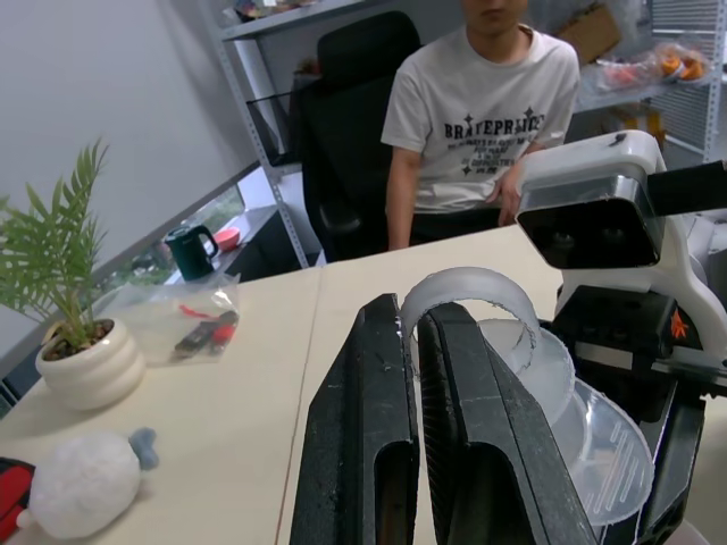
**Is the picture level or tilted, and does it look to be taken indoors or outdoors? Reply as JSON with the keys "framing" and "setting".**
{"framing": "tilted", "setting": "indoors"}

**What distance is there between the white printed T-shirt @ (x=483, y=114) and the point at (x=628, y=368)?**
Measured point to point, the white printed T-shirt @ (x=483, y=114) and the point at (x=628, y=368) are 40.4 inches apart.

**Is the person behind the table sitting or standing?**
Sitting

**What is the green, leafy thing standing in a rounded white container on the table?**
A potted plant

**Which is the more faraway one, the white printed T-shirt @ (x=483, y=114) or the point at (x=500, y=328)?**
In terms of distance to the camera, between the white printed T-shirt @ (x=483, y=114) and the point at (x=500, y=328) the larger belongs to the white printed T-shirt @ (x=483, y=114).

